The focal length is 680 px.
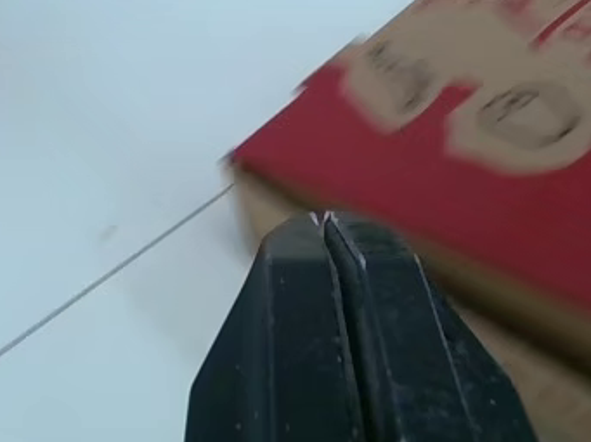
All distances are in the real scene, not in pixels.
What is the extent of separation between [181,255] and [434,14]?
0.114 m

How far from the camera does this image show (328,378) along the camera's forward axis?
62 millimetres

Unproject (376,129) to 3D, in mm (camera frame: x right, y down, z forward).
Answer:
(22, -25, 188)

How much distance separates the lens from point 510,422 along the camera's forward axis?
0.062 metres

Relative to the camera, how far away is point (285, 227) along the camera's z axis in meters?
0.088

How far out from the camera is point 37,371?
0.201m

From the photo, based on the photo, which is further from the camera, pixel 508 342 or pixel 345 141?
pixel 345 141

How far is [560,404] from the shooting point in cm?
14.4

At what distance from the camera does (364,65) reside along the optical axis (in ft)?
0.698

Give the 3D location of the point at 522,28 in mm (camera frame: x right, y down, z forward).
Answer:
(68, -57, 204)

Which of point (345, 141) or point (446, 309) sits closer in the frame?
point (446, 309)

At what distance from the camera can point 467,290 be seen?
0.505 ft

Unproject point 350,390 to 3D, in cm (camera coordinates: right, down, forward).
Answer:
(0.5, 1.5, 6.2)

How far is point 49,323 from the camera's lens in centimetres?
21.1

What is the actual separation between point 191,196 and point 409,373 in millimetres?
183

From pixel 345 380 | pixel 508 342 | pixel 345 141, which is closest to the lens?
pixel 345 380

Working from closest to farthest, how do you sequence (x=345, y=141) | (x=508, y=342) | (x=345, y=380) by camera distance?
1. (x=345, y=380)
2. (x=508, y=342)
3. (x=345, y=141)

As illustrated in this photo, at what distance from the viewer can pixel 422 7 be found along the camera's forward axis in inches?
9.05

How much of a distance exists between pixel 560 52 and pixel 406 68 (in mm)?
43

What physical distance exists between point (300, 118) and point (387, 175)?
40 millimetres

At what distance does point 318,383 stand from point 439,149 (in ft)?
0.403

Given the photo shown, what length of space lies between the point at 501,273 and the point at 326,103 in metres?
0.083

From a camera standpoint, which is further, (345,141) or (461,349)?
(345,141)
